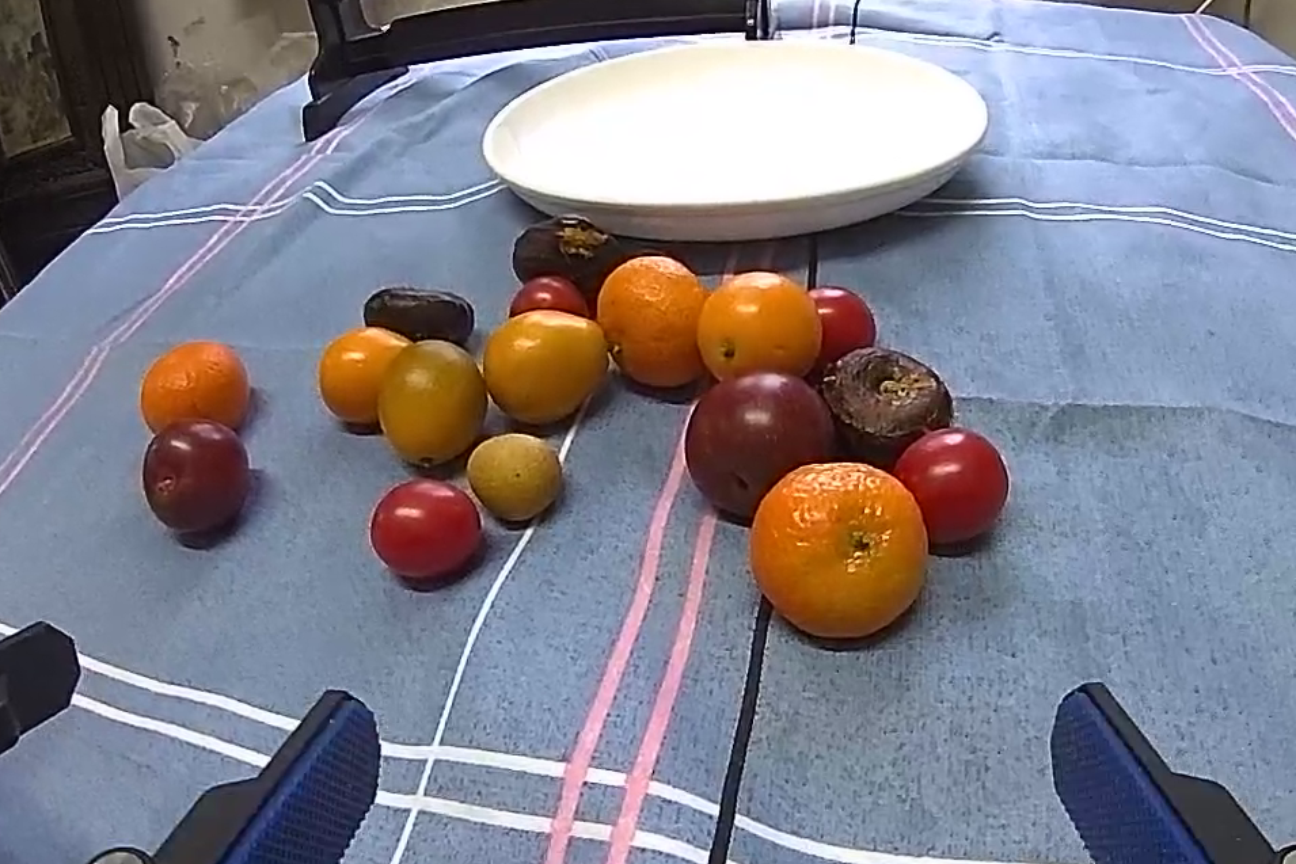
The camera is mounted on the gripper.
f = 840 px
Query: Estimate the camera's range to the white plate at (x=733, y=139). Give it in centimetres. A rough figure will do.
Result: 43
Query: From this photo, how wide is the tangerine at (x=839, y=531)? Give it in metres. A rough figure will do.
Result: 0.04
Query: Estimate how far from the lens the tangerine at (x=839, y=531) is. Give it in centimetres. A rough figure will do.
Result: 19
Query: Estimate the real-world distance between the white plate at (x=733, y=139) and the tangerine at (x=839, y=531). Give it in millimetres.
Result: 307
